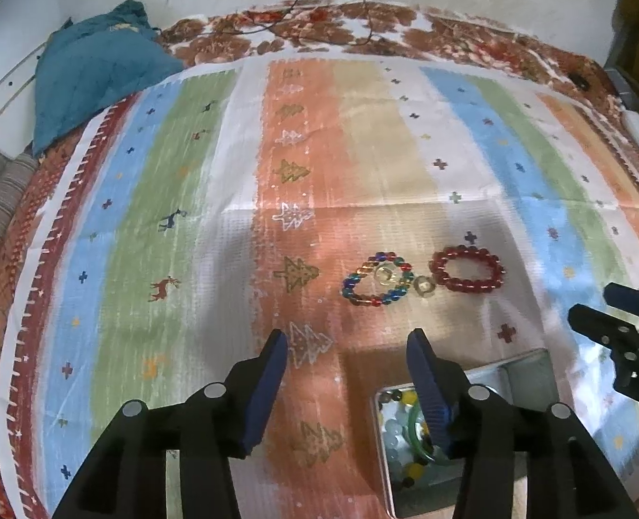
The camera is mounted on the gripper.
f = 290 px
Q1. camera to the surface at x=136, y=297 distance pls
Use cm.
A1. 25.8

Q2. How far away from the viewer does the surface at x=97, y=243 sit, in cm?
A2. 29.4

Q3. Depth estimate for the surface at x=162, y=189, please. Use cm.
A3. 33.0

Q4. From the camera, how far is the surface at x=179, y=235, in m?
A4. 0.293

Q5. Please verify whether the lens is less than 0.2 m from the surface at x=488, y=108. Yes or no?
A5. no

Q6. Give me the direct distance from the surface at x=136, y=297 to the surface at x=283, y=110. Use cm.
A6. 33.0

